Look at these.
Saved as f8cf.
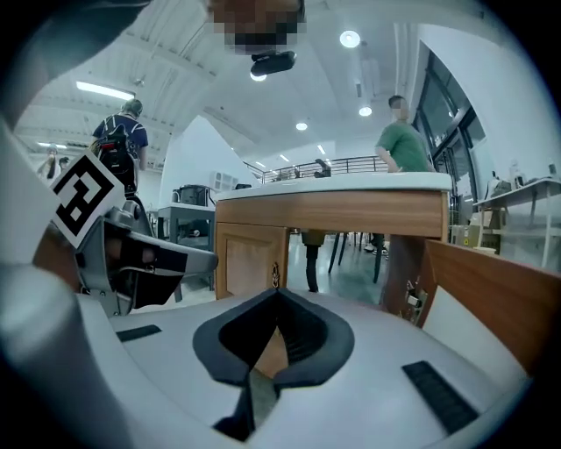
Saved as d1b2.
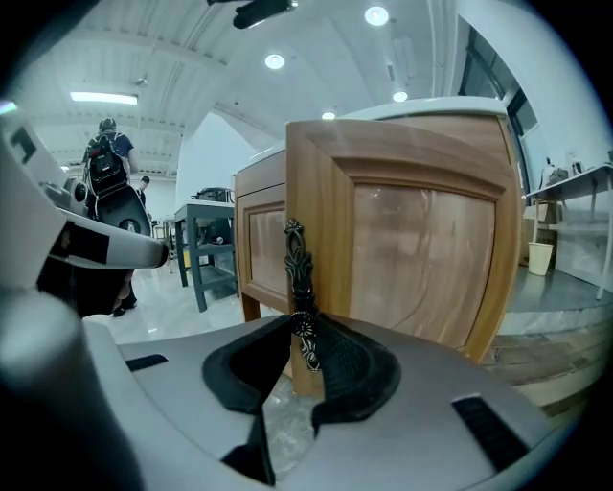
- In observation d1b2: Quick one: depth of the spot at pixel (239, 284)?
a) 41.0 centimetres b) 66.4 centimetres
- a) 41.0 centimetres
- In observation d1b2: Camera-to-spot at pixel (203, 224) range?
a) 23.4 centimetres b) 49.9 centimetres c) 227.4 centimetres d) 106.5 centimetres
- d) 106.5 centimetres
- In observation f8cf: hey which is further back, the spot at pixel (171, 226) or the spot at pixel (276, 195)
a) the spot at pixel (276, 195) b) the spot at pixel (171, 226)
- b) the spot at pixel (171, 226)
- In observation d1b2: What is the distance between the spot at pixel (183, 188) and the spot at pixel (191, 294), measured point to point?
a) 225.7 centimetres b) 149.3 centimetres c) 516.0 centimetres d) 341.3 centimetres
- a) 225.7 centimetres
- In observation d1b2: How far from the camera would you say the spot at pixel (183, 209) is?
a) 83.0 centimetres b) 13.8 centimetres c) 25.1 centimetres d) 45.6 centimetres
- a) 83.0 centimetres
